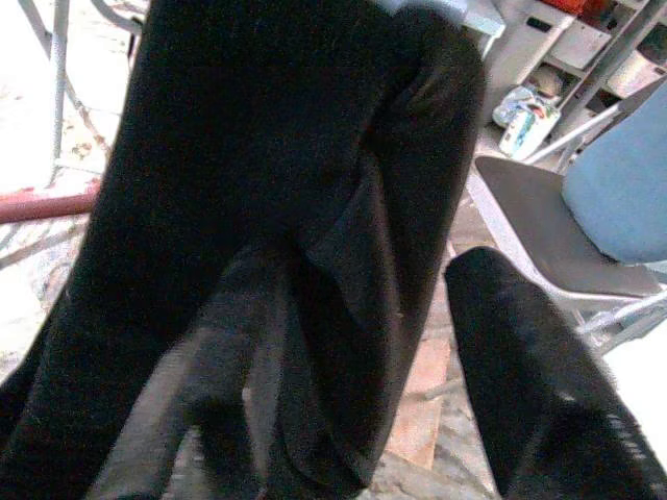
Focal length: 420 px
> the point at x=268, y=269 further from lens than the point at x=59, y=238
Yes or no?
No
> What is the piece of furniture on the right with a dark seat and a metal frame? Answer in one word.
Chair
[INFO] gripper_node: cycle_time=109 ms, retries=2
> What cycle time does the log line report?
The log line reports a cycle time of 109 ms.
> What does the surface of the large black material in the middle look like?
It is plain black with soft folds and creases.
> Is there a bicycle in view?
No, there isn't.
